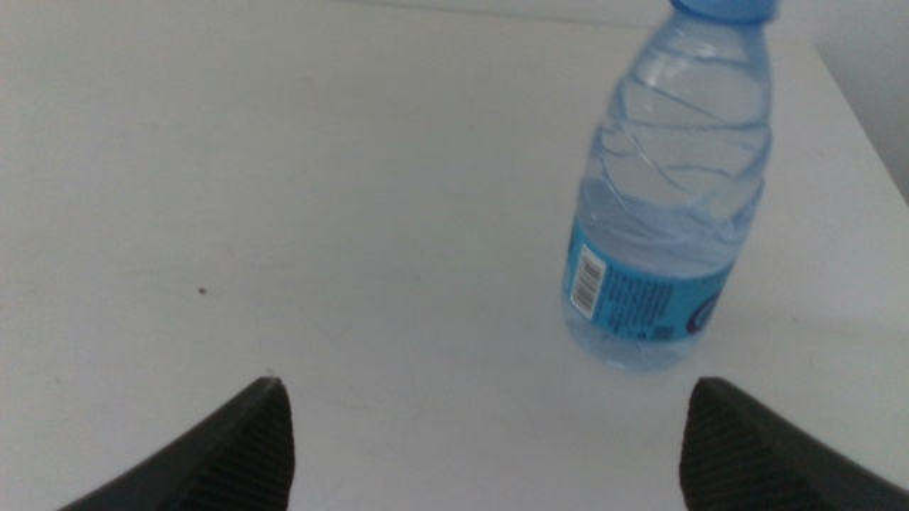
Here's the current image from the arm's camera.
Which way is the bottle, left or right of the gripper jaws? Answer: It's right for the bottle.
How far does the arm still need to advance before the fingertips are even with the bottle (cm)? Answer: It's 10.7 cm.
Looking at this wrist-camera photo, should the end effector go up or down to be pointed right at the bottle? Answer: Up.
